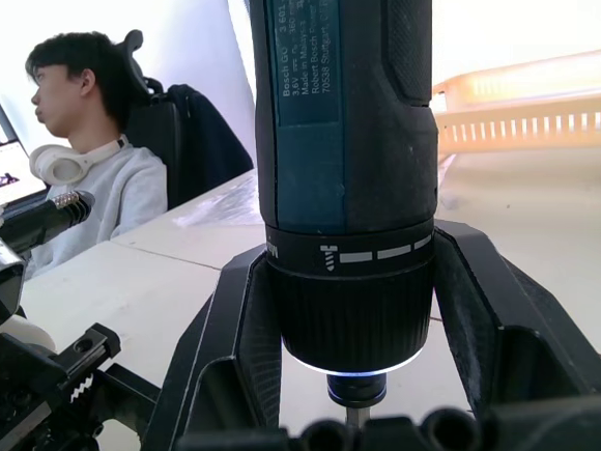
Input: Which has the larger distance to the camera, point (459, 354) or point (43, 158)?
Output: Point (43, 158).
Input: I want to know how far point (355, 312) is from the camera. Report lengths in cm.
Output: 7.8 cm.
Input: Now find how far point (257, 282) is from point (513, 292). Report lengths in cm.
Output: 4.6 cm.
